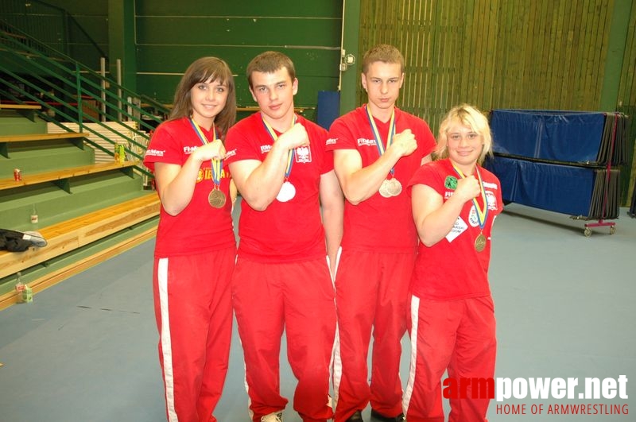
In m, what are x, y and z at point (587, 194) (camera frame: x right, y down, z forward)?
(4.18, -0.26, 7.37)

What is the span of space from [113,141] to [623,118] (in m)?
7.80

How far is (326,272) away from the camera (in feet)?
7.70

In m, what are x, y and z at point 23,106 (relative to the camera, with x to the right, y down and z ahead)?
(-4.30, -1.53, 6.93)

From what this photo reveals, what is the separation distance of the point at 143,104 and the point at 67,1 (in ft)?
9.87

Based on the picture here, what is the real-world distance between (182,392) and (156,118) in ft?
23.4

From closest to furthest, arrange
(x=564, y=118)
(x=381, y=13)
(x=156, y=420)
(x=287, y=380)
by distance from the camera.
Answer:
(x=156, y=420)
(x=287, y=380)
(x=564, y=118)
(x=381, y=13)

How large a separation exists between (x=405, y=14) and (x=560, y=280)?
7682 mm

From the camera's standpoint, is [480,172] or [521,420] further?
[521,420]

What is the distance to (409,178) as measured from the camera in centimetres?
242

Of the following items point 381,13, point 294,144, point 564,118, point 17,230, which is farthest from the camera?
point 381,13

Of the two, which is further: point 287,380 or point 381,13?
point 381,13

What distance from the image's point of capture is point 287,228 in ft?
7.30

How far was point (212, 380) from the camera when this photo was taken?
7.86 feet

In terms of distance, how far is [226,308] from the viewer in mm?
2342

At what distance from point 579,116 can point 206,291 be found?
7377 millimetres

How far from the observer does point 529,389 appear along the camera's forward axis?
120 inches

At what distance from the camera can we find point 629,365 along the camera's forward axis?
3.34 m

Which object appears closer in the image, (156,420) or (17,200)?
(156,420)

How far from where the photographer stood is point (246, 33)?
11.0 metres

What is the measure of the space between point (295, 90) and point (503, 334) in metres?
2.73

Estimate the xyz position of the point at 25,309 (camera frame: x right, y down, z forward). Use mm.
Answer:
(-2469, 831, 4000)

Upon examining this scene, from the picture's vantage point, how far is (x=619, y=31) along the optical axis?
402 inches
